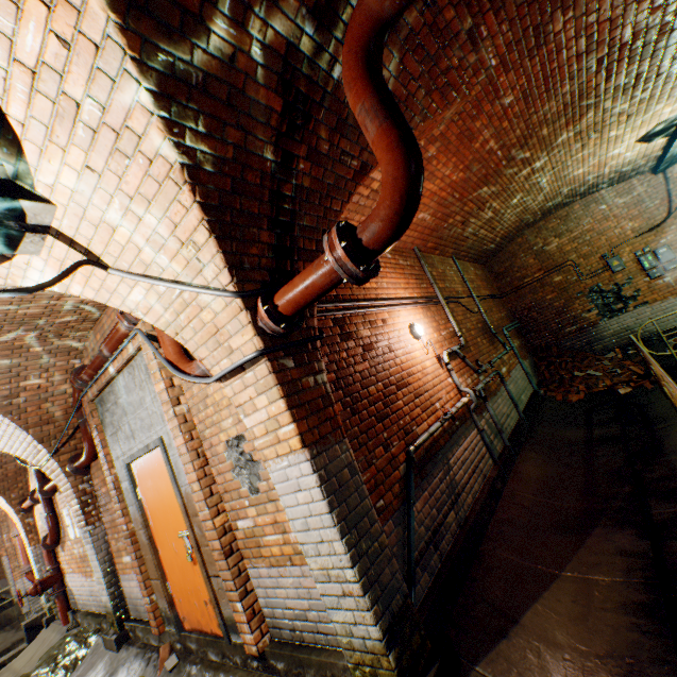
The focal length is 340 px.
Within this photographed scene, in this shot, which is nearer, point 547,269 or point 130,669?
point 130,669

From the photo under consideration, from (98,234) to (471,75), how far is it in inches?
141

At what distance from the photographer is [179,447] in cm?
345

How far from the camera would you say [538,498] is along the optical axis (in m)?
4.34

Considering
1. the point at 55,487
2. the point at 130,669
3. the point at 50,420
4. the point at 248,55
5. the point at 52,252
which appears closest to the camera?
the point at 248,55

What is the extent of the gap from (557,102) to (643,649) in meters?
5.55

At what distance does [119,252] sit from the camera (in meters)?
2.36

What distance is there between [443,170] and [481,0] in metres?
2.15

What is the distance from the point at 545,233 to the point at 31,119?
11.3 metres

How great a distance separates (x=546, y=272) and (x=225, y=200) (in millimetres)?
10493

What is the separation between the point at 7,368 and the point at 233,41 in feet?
16.5

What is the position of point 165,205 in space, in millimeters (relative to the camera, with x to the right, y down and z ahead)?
(-1044, -799, 2049)

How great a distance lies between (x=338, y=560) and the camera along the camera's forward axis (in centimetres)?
230

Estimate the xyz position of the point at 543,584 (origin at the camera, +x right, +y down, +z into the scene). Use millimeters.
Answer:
(1849, 2215, 3065)

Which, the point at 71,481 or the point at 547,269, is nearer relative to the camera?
the point at 71,481

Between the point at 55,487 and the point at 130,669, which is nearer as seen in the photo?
the point at 130,669

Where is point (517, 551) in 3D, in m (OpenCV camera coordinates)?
(1.83, 2.18, 3.48)

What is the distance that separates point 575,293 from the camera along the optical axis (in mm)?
9678

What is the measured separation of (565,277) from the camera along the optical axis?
9.76 m

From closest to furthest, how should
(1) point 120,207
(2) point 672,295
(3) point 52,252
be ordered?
(1) point 120,207, (3) point 52,252, (2) point 672,295

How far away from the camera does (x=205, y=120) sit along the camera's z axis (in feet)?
6.23

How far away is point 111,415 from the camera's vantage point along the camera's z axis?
461 cm

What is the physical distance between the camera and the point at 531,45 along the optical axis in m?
3.24
